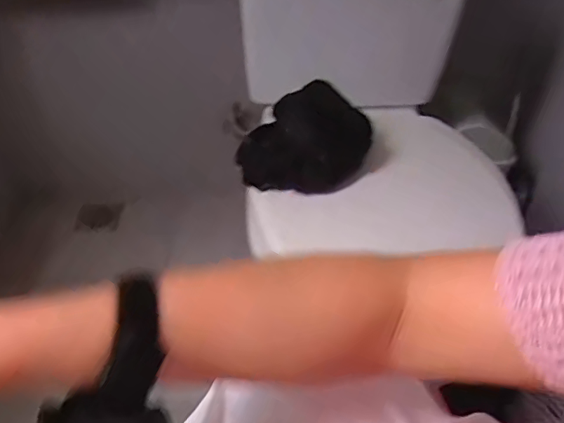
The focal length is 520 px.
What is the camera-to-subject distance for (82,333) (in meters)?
0.255

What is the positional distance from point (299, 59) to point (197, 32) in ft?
1.019

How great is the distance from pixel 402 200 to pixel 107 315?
1.757 feet

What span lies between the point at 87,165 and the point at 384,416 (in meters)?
1.107

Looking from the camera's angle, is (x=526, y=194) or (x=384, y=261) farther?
(x=526, y=194)

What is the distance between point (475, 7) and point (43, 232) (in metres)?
1.139

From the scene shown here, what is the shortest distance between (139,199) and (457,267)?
47.42 inches

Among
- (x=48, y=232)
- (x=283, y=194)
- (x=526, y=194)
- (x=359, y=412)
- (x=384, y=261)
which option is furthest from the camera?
(x=48, y=232)

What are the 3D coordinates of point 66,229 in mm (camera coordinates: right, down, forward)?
(-549, 46, 1322)

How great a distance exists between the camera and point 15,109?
112.5cm

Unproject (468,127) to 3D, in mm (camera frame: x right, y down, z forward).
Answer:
(378, -170, 1053)

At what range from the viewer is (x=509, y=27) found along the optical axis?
0.602m

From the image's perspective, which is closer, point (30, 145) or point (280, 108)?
point (280, 108)

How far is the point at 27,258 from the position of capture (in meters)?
1.302

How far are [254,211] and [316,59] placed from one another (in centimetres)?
44.6

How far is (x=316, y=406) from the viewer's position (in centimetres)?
36.1

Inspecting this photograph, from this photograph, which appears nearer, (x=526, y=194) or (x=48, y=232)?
(x=526, y=194)

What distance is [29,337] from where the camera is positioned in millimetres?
246

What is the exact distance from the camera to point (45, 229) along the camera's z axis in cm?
129.5

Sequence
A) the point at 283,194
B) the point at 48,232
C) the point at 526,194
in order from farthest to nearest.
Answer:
the point at 48,232 → the point at 526,194 → the point at 283,194

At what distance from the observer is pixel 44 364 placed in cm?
24.9

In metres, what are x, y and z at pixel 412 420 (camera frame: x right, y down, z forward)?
(0.094, 0.151, 0.375)

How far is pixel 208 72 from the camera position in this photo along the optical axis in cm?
132.9
